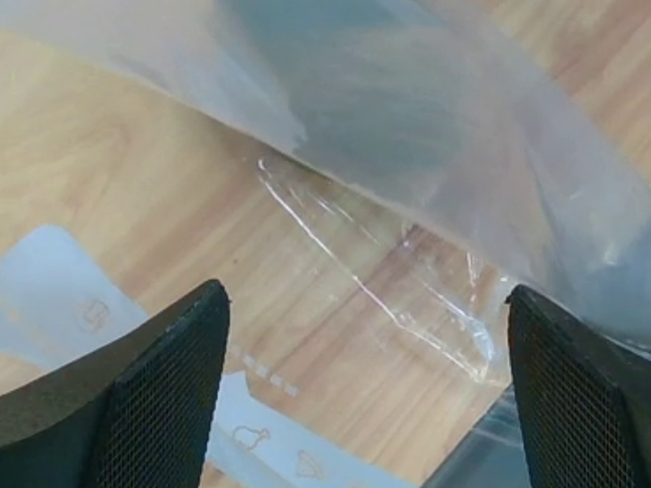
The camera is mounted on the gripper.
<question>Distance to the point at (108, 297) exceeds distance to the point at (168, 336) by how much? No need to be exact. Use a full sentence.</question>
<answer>Measured from the camera, the point at (108, 297) sits behind the point at (168, 336) by 123 millimeters.</answer>
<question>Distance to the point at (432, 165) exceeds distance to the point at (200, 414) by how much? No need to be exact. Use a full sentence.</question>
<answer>Measured from the camera, the point at (432, 165) sits behind the point at (200, 414) by 130 millimeters.</answer>
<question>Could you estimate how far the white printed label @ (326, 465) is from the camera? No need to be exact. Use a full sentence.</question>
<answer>The range from the camera to the white printed label @ (326, 465) is 247 millimeters.</answer>
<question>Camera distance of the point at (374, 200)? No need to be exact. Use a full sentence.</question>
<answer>The camera depth at the point at (374, 200) is 253 millimeters.</answer>
